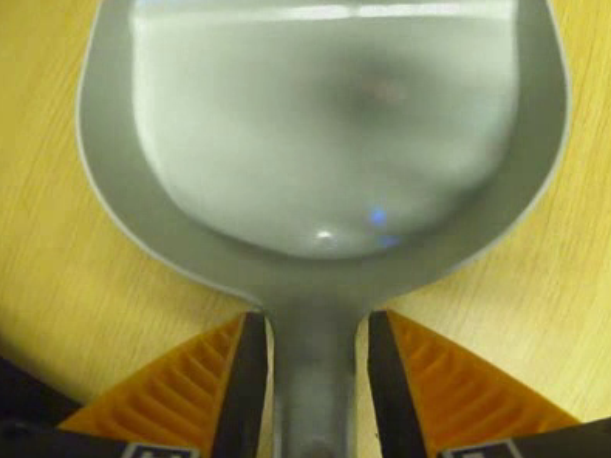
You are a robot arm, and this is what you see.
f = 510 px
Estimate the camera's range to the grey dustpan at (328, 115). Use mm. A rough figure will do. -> 185 millimeters.
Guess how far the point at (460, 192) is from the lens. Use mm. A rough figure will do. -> 181 millimeters.
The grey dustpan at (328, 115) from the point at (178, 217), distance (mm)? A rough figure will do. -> 73 millimeters.
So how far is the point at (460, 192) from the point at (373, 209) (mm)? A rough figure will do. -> 34 millimeters.
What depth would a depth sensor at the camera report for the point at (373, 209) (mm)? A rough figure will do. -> 185 millimeters.
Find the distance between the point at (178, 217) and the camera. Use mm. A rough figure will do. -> 186 millimeters.
